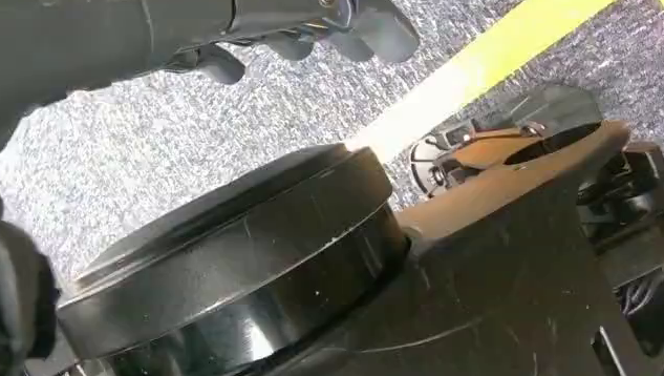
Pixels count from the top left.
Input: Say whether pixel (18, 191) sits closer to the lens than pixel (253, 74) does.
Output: No
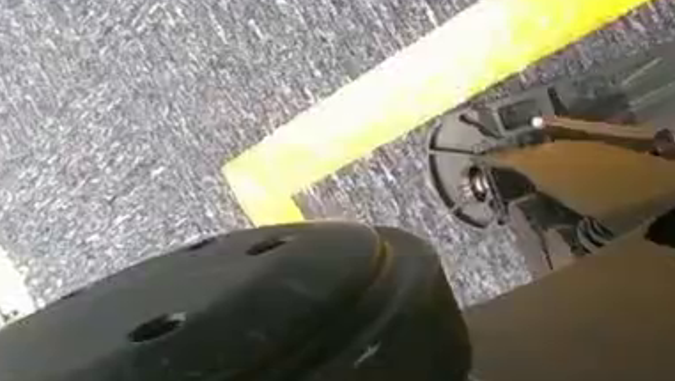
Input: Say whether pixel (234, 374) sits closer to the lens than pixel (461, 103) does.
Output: Yes
